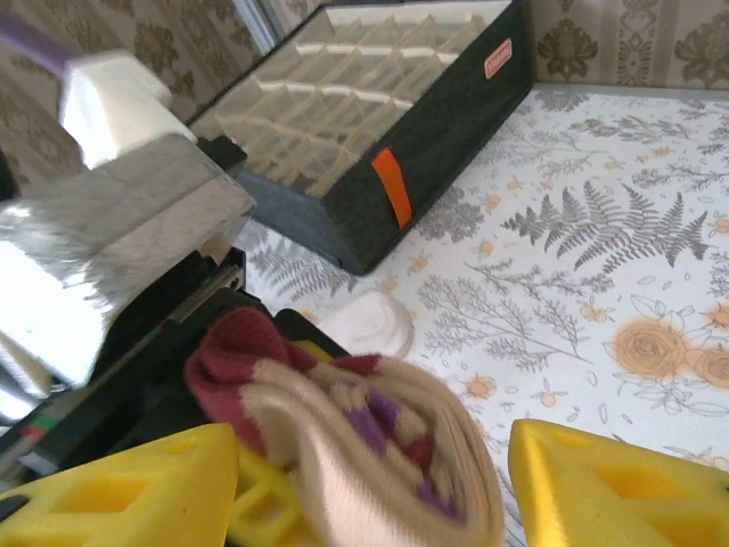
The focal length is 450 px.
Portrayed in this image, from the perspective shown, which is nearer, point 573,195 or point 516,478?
point 516,478

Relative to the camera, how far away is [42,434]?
0.347ft

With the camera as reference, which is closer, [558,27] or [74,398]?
[74,398]

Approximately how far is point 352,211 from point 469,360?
158 mm

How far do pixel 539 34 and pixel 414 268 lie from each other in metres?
0.321

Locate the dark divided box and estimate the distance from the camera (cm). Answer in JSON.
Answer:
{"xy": [456, 137], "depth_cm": 44.9}

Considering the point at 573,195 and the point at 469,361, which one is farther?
the point at 573,195

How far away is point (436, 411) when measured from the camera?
0.367 feet

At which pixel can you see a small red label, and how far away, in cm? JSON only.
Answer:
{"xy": [498, 59], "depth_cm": 45.5}

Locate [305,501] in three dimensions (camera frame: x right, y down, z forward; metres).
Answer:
(-0.015, 0.057, 0.110)

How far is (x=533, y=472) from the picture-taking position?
0.269ft

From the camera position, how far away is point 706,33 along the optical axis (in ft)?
1.352

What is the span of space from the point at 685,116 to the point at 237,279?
453 mm

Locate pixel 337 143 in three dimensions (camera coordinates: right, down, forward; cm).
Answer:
(-3.0, -12.9, 44.2)

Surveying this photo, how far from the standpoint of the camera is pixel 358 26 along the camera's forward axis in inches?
23.37

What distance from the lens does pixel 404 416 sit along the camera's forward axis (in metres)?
0.111

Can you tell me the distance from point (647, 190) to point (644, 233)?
0.156ft

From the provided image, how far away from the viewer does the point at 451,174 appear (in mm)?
467

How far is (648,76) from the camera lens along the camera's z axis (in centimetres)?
47.1
